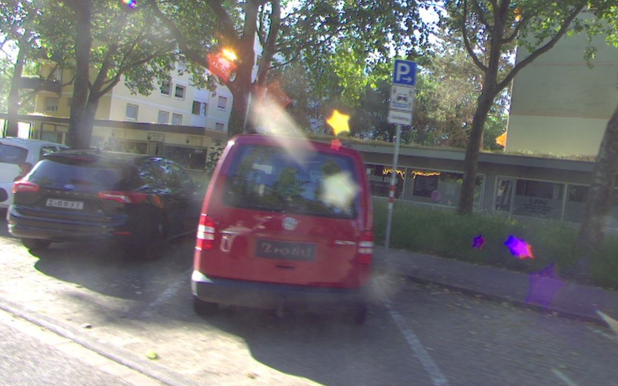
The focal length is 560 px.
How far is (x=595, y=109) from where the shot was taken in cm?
2722

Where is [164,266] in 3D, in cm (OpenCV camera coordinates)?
(-202, 102, 847)

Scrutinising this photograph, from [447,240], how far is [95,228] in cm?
702

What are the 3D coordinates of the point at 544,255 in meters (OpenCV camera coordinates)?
(4.79, 1.24, 10.73)

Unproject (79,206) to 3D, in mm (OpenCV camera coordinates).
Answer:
(-2867, 172, 7739)

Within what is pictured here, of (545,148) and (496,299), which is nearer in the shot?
(496,299)

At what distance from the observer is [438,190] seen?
3063cm

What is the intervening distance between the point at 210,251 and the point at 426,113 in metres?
45.0

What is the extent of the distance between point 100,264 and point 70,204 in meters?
0.92

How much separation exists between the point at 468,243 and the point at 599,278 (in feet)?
9.88

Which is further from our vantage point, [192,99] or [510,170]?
[192,99]

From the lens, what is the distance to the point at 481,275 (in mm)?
9175

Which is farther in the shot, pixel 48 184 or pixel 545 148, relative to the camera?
pixel 545 148

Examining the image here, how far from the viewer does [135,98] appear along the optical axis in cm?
5511

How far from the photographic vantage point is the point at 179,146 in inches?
1749

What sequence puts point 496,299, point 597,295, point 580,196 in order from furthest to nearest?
1. point 580,196
2. point 597,295
3. point 496,299

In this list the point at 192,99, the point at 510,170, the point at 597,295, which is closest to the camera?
the point at 597,295

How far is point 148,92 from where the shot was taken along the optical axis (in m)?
56.1

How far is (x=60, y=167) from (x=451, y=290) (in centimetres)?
564

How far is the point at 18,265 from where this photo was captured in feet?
25.4

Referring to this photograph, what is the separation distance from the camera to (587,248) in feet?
37.7

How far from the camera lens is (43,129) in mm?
59923

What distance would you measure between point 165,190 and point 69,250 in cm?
163
